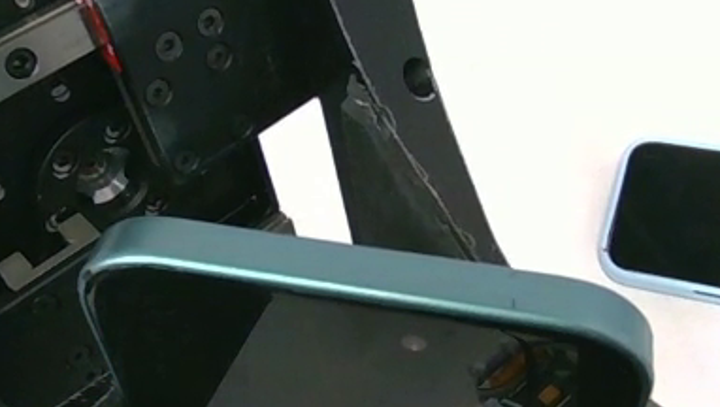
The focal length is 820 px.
Tell me the distance between the camera and the surface at (29, 272).
(A) 17.6 centimetres
(B) 4.6 centimetres
(C) 7.2 centimetres
(D) 11.3 centimetres
(A) 17.6 centimetres
Find the distance between the surface at (279, 74) and the camera.
(A) 18.7 centimetres
(B) 27.1 centimetres
(A) 18.7 centimetres
Let me know how far beyond the surface at (458, 283) the surface at (97, 76) sits along the viewing direction.
(A) 15.1 centimetres
(B) 10.6 centimetres
(C) 7.5 centimetres
(D) 5.3 centimetres
(C) 7.5 centimetres
The surface at (413, 121) vs the surface at (583, 27): is the first one farther from the camera?
(A) Yes
(B) No
(B) No
Depth reading at the surface at (504, 195)?
(A) 41.7 centimetres
(B) 25.3 centimetres
(A) 41.7 centimetres
Next, the distance between the surface at (413, 121) and the surface at (97, 76).
(A) 6.7 centimetres
(B) 21.8 centimetres
(C) 39.3 centimetres
(D) 12.1 centimetres
(A) 6.7 centimetres
Please determine how far apart the surface at (583, 27) and the surface at (504, 195) are.
(A) 5.1 centimetres
(B) 11.0 centimetres
(C) 24.1 centimetres
(D) 52.4 centimetres
(B) 11.0 centimetres
Please estimate how far the surface at (279, 74) lies from the surface at (458, 283).
(A) 10.2 centimetres
(B) 14.8 centimetres
(C) 21.6 centimetres
(A) 10.2 centimetres
